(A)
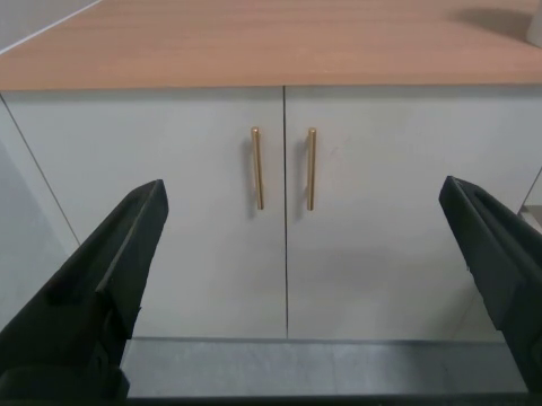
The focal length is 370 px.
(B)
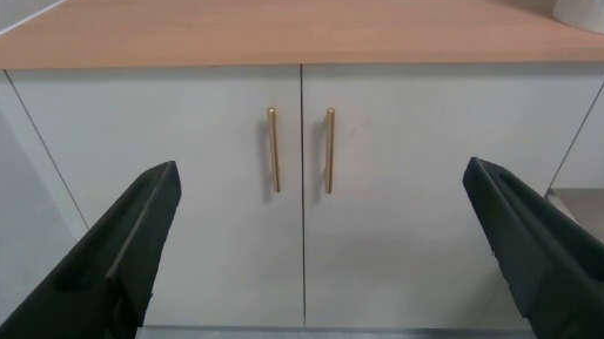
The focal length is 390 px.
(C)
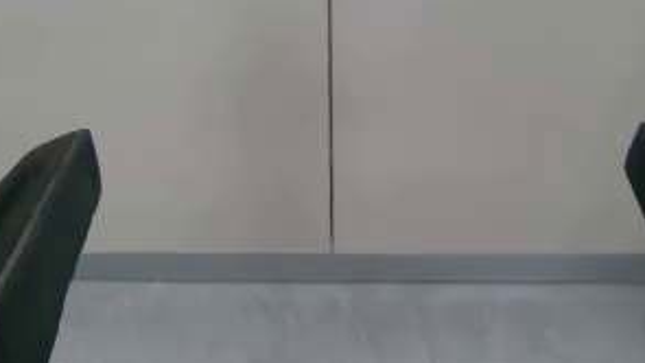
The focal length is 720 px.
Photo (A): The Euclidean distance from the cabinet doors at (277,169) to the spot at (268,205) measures 3.2 inches.
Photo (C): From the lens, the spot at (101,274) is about 40.3 inches away.
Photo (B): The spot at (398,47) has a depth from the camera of 20.0 inches.
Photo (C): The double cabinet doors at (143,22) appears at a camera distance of 27.7 inches.
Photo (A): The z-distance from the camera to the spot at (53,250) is 28.3 inches.
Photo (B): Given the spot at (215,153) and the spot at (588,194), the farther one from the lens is the spot at (588,194).
